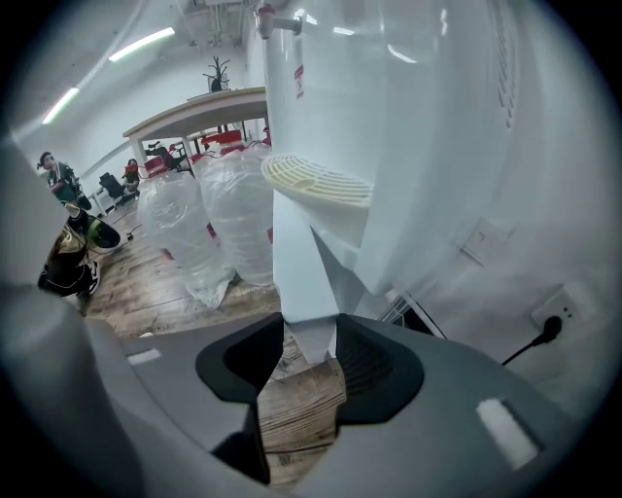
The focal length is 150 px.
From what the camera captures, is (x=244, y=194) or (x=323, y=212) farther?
(x=244, y=194)

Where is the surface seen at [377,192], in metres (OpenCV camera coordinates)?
(0.033, -0.025, 0.067)

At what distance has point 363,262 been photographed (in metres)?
0.091

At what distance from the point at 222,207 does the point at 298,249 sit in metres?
0.314

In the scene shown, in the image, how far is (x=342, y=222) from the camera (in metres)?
0.101

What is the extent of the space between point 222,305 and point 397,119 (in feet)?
2.041

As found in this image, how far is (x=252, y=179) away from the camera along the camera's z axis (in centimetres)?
31.5

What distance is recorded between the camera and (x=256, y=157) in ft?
1.013

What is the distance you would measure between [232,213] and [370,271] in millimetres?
364

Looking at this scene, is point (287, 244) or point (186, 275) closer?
point (287, 244)

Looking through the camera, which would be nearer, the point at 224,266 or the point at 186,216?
the point at 186,216

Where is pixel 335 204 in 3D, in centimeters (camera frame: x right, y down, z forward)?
(1.6, -2.5, 9.5)

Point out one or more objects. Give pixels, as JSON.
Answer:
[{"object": "plug", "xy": [549, 331]}]

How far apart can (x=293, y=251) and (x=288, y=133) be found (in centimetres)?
19.1

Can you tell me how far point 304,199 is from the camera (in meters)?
0.113

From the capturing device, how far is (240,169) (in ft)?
0.995

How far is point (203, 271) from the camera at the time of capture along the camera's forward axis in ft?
1.529

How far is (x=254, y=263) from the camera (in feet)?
1.532
